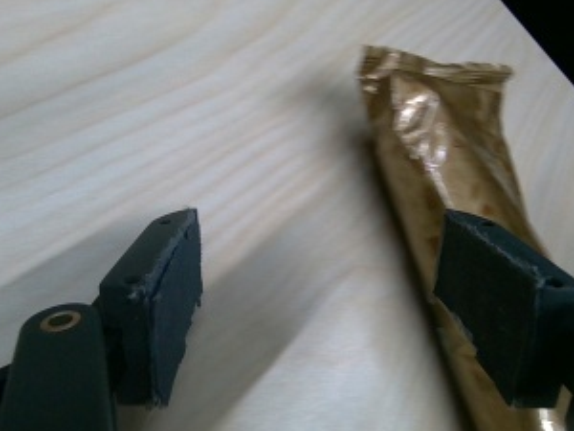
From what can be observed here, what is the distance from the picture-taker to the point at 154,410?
0.299ft

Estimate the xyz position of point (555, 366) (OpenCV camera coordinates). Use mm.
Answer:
(45, 25, 69)

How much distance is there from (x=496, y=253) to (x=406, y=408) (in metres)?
0.07

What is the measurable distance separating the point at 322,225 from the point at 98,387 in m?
0.10

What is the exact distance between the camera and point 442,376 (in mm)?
140

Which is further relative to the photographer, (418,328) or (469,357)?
(418,328)

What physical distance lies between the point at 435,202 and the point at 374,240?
1.15 inches

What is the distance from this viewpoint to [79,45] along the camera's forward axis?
122 millimetres

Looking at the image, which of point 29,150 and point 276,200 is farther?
point 276,200

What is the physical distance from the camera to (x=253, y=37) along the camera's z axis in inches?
6.38

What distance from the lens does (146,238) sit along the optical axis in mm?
79

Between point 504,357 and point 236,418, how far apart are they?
0.06 meters

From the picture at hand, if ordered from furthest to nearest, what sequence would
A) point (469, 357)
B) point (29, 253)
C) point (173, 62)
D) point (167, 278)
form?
1. point (173, 62)
2. point (469, 357)
3. point (29, 253)
4. point (167, 278)

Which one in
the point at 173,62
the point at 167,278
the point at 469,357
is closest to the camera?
the point at 167,278

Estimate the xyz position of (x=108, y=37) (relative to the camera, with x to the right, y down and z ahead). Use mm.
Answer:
(-56, -56, 128)

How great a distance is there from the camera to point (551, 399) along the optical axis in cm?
7.1

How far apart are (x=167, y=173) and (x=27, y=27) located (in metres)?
0.06

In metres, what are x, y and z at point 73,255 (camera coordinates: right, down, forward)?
(-0.051, 0.010, 0.098)

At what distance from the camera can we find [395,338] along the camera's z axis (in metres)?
0.14

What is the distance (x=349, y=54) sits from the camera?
0.622 ft

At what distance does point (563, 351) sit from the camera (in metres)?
0.07

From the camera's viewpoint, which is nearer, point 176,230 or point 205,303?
point 176,230

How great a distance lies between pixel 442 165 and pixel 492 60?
0.18 m
